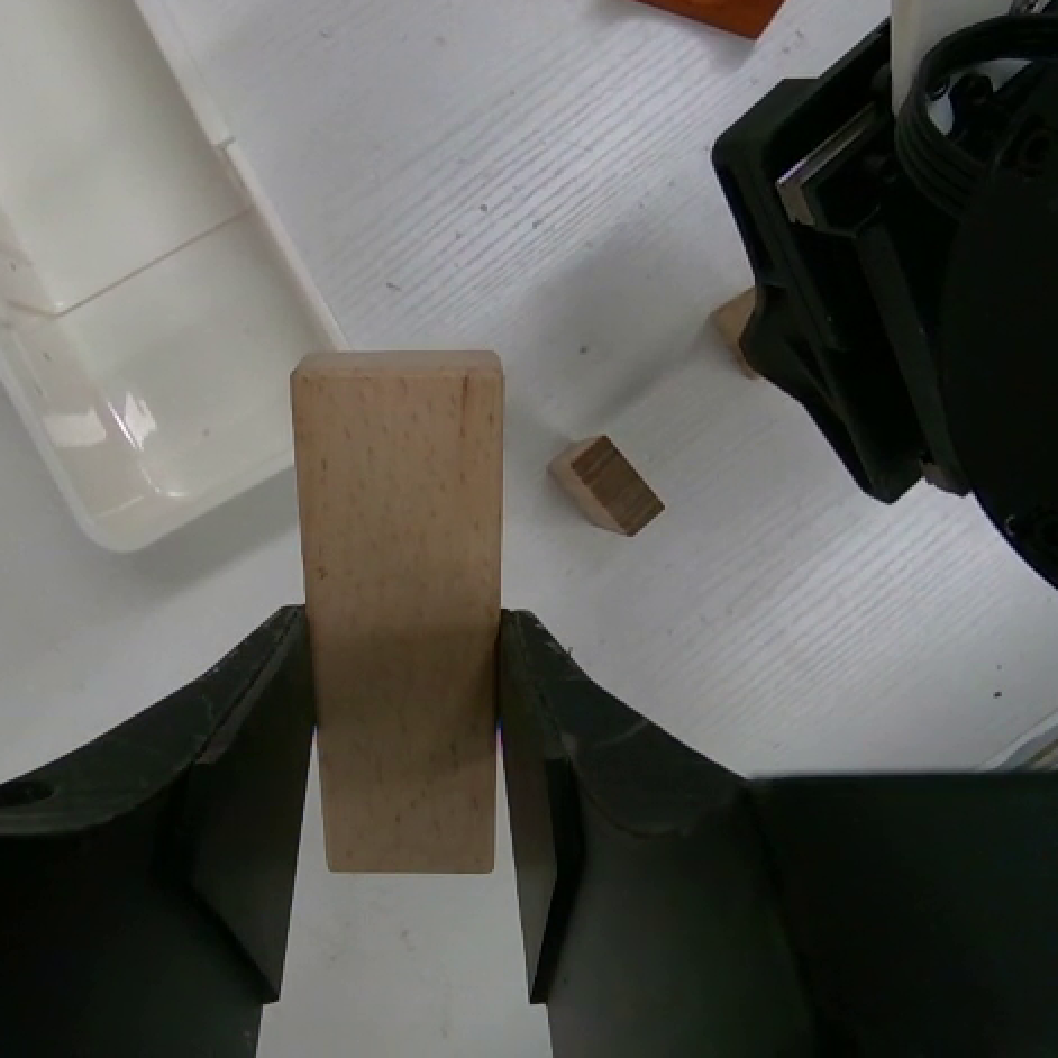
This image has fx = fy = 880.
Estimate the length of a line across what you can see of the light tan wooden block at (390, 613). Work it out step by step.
Actual size ≈ 3.0 cm
Edges: (308, 613), (499, 613)
Size in the image = 499 - 308 = 191 px
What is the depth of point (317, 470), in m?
0.128
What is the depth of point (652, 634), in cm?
32.8
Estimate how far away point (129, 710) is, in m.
0.330
